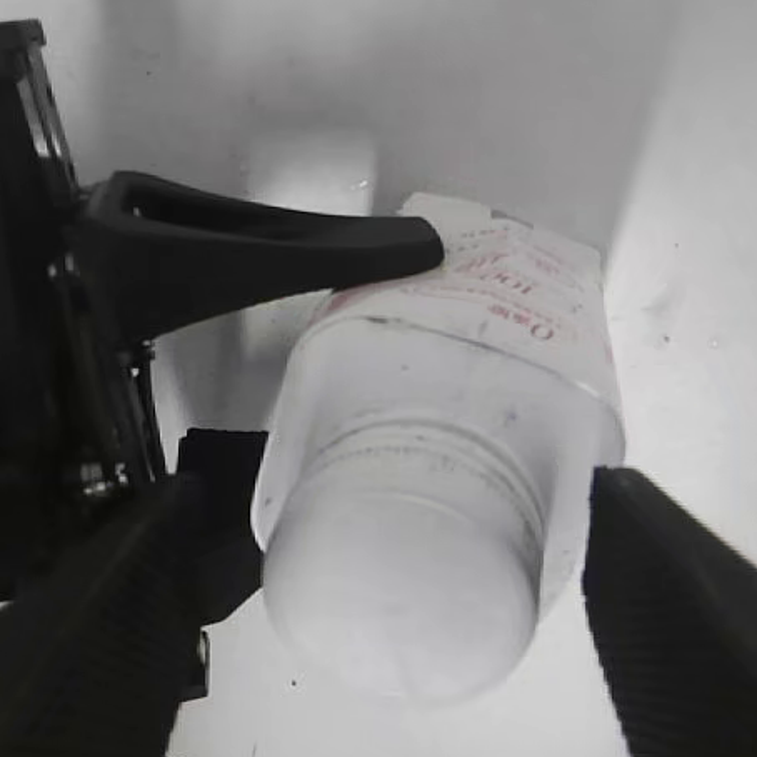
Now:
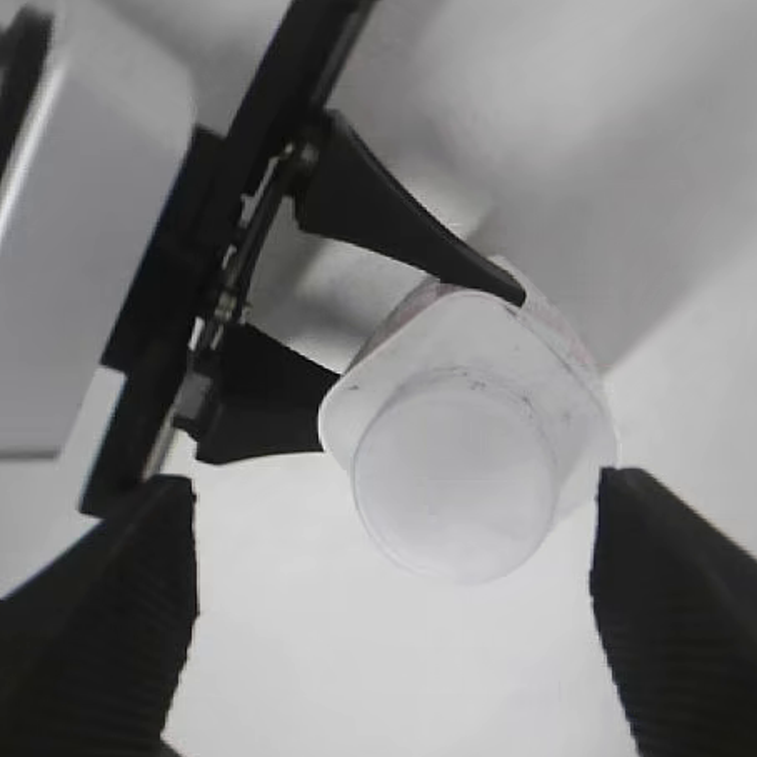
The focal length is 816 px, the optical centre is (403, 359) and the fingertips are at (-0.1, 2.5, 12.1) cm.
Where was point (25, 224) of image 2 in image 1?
out of view
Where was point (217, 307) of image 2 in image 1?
[84, 486]
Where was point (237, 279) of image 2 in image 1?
[91, 443]
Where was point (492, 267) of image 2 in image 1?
[390, 231]
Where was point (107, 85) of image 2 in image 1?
out of view
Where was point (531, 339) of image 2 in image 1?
[419, 340]
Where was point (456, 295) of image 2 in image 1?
[307, 337]
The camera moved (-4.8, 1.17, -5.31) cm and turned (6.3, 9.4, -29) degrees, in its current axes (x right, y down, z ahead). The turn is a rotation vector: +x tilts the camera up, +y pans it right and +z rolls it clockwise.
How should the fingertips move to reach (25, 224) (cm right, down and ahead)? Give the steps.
Match in image 1: out of view, so can't triangulate
Depth by eye ≈ 11.4 cm
Right of the camera = (x - centre x) * depth / focal length = (25 - 403) * 11.4 / 816 = -5.3 cm
Down from the camera = (y - centre y) * depth / focal length = (224 - 359) * 11.4 / 816 = -1.9 cm
From the fingertips = (right, down, depth) - fingertips = (-5.3, -1.9, 11.4) - (-0.1, 2.5, 12.1) = (-5.2, -4.4, -0.7) cm
Is that point where the fingertips would close? no
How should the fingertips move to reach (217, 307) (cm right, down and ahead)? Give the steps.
Match in image 1: (84, 486)
Lens distortion: small
With the camera's turn undone = (84, 486) rotated by (-6.3, -9.4, 29) degrees = (-131, 366)
Shift in x = -131 - 217 = -348 px
Pixels from centre = -131 - 403 = -534 px
Depth = (focal length * move right - pixels from centre * move ahead) / shift = (816 * (-4.8) - (-534) * (-5.31)) / (-348) = (-3916.8 - 2835.54) / (-348) = -6752.34 / (-348) = 19.4 cm
Right of the camera = (x - centre x) * depth / focal length = (217 - 403) * 19.4 / 816 = -4.4 cm
Down from the camera = (y - centre y) * depth / focal length = (307 - 359) * 19.4 / 816 = -1.2 cm
From the fingertips = (right, down, depth) - fingertips = (-4.4, -1.2, 19.4) - (-0.1, 2.5, 12.1) = (-4.3, -3.7, 7.3) cm
Is that point where the fingertips would close? no
